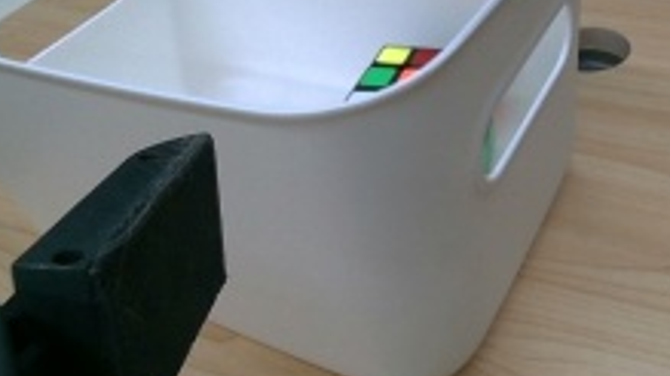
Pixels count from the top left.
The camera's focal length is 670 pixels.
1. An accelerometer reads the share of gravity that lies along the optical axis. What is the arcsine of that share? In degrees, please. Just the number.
42
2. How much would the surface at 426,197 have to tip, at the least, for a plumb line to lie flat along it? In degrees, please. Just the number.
4
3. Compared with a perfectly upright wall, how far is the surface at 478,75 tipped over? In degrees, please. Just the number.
4
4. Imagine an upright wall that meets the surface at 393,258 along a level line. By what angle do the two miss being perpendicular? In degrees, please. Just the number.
87
